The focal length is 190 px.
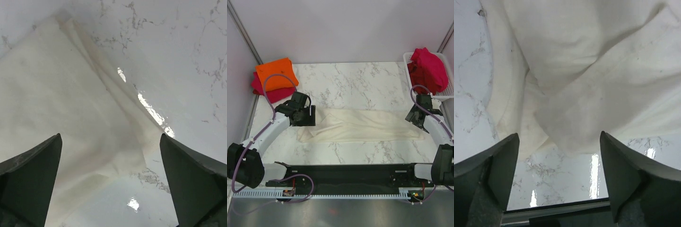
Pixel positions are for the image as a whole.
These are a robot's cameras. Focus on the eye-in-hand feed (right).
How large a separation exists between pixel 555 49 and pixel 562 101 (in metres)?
0.06

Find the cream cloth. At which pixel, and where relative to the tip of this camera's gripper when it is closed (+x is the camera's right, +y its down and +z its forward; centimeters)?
(596,85), offset (4.2, -5.3, 7.7)

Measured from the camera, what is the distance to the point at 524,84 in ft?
0.70

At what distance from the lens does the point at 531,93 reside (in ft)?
0.72

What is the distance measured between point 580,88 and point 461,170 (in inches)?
6.71

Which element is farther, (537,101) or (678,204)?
(537,101)

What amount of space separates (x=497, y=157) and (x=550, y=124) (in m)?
0.14

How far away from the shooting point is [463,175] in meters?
0.07

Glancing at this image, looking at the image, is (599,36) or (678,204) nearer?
(678,204)

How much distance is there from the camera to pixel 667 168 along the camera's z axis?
0.266ft

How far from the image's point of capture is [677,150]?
290 mm

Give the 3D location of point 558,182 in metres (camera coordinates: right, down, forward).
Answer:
(-0.014, 0.105, 0.283)

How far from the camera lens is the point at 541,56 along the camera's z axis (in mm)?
203

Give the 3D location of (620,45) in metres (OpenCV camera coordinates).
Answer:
(0.059, -0.076, 0.210)

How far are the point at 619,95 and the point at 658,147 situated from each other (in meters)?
0.11

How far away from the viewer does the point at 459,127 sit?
22.4 cm

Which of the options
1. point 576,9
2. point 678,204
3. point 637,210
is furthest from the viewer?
point 576,9

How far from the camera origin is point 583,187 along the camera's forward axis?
0.964ft
